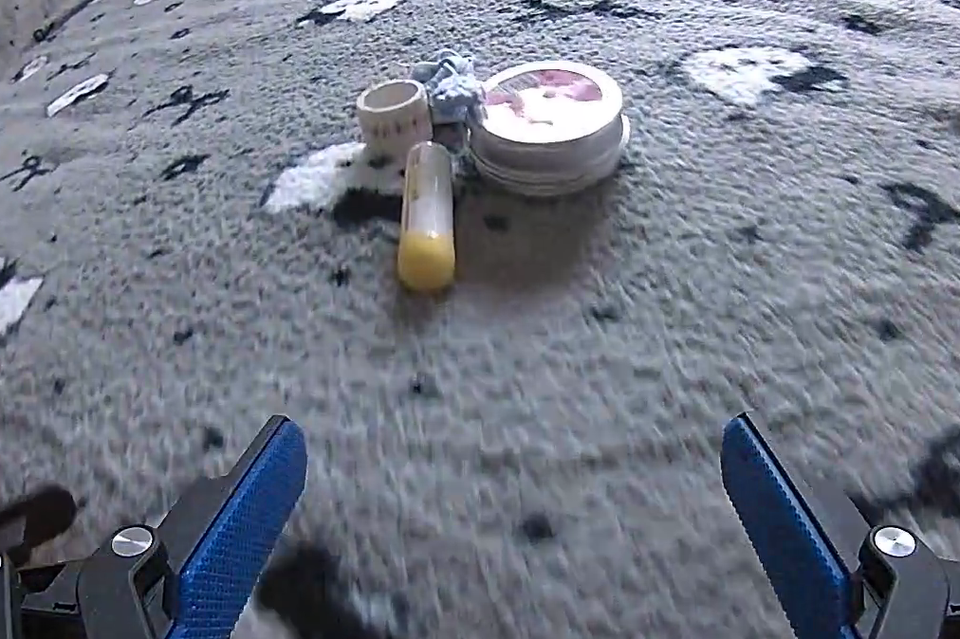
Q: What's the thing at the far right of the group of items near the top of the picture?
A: It's a round white container with a pink and white design on its lid.
Q: Width across the round tin @ column 550, row 127, please. (Unit: cm) Digits only.
A: 6.5
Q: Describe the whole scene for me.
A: A soft gray fabric with black and white patterns fills the view, with the two blue gripper fingers open at the bottom. Beyond them sit a clear tube with a yellow end, a pale ring or cup-like item, a crumpled bluish-gray piece of material and a round white container. Nothing is between the fingers.
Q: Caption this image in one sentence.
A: A gripper with two blue-padded fingers faces a small group of objects on a fuzzy gray patterned blanket or rug.
